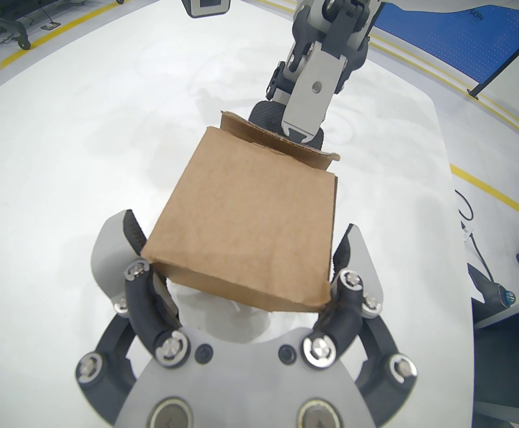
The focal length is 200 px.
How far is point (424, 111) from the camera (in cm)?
36.2
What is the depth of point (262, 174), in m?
0.10
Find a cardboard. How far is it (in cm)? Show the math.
Position in the image: (244, 229)
Endpoints: (175, 186), (330, 248)
Span in pixels = √((330 - 175)² + (248 - 186)²) = 167 px
Physical span ≈ 8.0 cm
Distance from the camera = focal length × physical span / span in pixels = 200 × 8.0 / 167 = 9.6 cm
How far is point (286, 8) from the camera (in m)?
2.04
